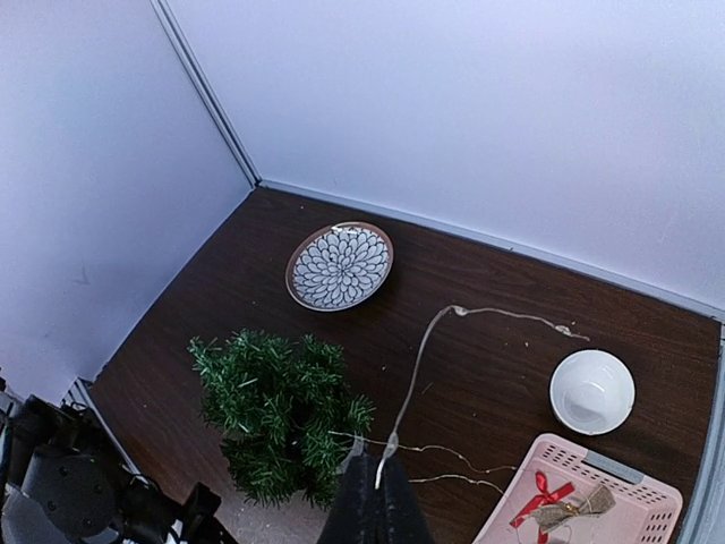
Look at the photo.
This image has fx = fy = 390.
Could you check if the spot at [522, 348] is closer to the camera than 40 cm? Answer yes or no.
No.
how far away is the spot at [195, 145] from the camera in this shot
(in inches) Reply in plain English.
Measured from the camera, the spot at [195, 145] is 34.2 in away.
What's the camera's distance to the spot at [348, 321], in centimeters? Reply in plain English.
From the viewpoint of this photo, the spot at [348, 321] is 66.2 cm away.
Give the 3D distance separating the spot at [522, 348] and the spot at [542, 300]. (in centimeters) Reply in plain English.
The spot at [542, 300] lies at a distance from the spot at [522, 348] of about 9.3 cm.
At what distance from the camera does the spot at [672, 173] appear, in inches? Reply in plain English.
From the lens, the spot at [672, 173] is about 15.5 in away.
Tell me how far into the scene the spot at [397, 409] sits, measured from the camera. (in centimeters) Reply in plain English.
Seen from the camera, the spot at [397, 409] lies at a depth of 54.1 cm.
